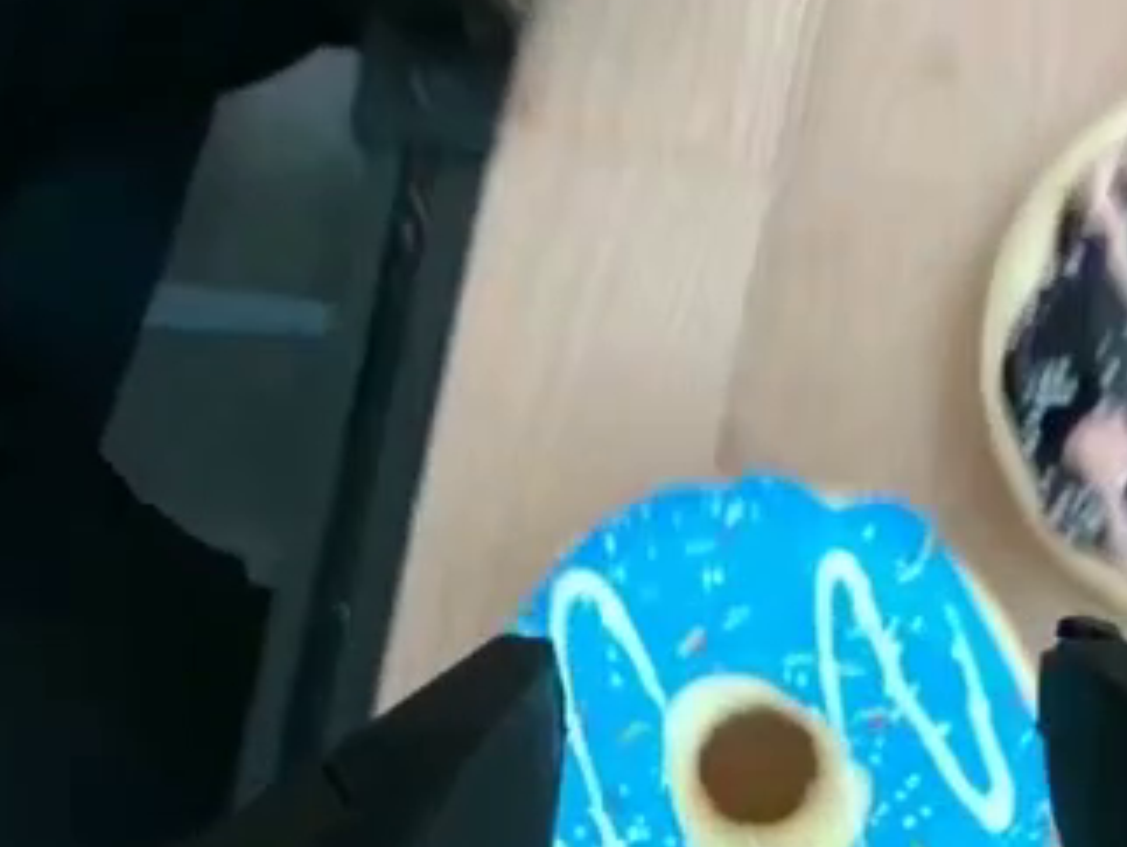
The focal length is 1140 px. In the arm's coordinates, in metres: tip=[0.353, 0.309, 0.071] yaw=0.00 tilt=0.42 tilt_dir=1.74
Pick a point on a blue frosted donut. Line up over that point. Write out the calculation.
Blue frosted donut: at (782, 586)
Going straight down, the gripper lands at: (794, 625)
Offset right in the image ≈ -0.002 m
Offset up in the image ≈ 0.005 m
Image right, in the arm's axes = (cos(yaw), sin(yaw)) = (cos(0.00), sin(0.00)) = (1.000, 0.000)
Image up, in the arm's axes = (-sin(yaw), cos(yaw)) = (0.000, 1.000)
Move = offset right * image right + offset up * image up = -0.002 * (1.000, 0.000) + 0.005 * (0.000, 1.000) = (-0.002, 0.005) m
New position = tip + move = (0.353, 0.309) + (-0.002, 0.005) = (0.351, 0.314) m
Length of the move = sqrt((-0.002)^2 + 0.005^2) = 0.005 m
Already lined up (within 0.02 m)? 0.005 < 0.02, so yes
